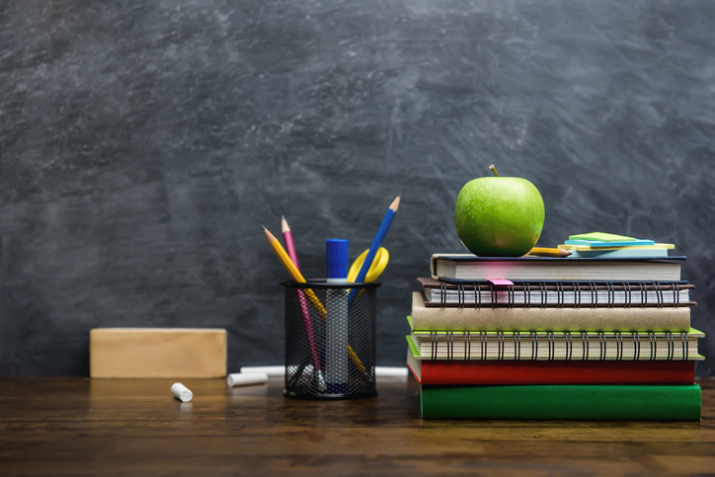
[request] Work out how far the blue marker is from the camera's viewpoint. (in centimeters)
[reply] It's about 72.0 centimeters away.
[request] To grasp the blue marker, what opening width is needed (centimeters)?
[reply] Something like 1.9 centimeters.
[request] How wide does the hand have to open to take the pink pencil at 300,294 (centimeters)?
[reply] The pink pencil at 300,294: about 0.6 centimeters.
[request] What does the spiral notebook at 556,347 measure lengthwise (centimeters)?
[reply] around 22.4 centimeters
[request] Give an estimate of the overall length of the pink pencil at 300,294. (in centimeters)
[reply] Approximately 15.6 centimeters.
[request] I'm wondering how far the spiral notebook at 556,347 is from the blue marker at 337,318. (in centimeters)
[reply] Roughly 19.3 centimeters.
